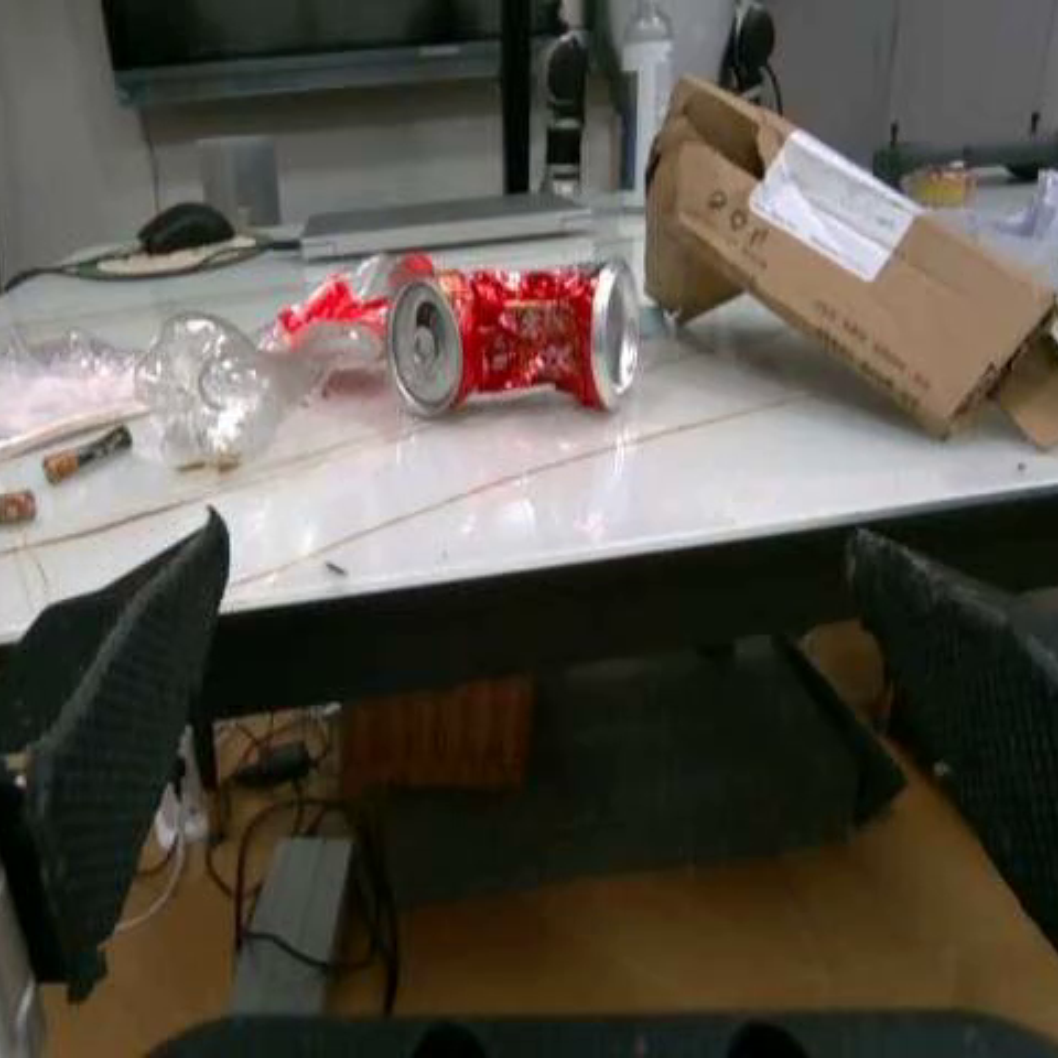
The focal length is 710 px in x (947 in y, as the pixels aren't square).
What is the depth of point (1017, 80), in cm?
127.1
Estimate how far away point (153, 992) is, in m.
1.047
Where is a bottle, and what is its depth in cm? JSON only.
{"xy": [646, 56], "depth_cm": 78.2}
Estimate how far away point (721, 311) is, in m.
0.489
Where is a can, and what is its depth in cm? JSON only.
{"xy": [470, 331], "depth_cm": 35.7}
